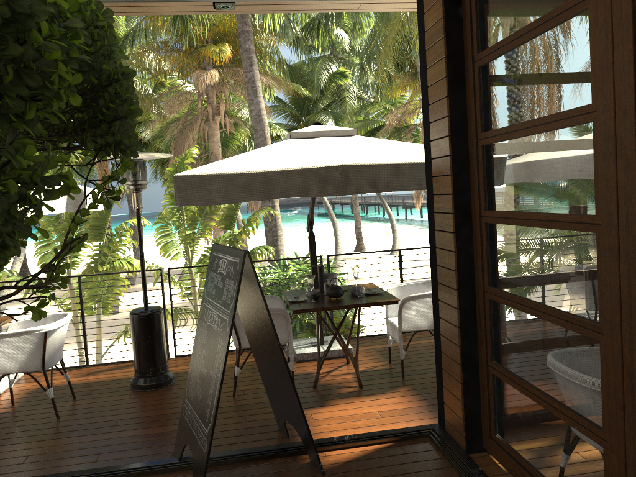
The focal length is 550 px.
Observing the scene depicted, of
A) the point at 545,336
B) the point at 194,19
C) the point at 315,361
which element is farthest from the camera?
the point at 194,19

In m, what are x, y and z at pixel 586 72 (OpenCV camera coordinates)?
(1.09, -0.63, 2.24)

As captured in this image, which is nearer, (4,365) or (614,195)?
(614,195)

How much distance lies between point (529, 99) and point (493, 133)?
383 millimetres

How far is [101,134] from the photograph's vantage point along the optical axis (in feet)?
3.63

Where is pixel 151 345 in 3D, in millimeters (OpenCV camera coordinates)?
(-1516, 1074, 5027)

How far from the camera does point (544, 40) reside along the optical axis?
8.26ft

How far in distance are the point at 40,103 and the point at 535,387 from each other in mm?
2762

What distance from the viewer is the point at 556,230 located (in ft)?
8.32

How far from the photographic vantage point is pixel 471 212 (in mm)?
3363

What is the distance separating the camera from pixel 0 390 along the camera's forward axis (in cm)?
515

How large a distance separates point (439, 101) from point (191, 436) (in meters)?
2.57

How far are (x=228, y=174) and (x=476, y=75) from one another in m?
1.70

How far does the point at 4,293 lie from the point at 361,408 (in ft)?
67.2

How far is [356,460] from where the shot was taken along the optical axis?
346cm

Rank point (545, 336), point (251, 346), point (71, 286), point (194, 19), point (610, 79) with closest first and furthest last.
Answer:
point (610, 79) < point (545, 336) < point (251, 346) < point (71, 286) < point (194, 19)

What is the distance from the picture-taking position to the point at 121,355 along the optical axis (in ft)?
44.4

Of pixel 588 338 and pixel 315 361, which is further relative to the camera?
pixel 315 361

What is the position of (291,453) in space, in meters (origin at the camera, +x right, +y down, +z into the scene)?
(-0.17, 1.46, 3.57)

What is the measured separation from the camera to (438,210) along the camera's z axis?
3576mm

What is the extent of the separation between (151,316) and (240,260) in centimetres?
229

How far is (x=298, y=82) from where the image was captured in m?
31.6

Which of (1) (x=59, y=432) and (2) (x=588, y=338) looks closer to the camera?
(2) (x=588, y=338)
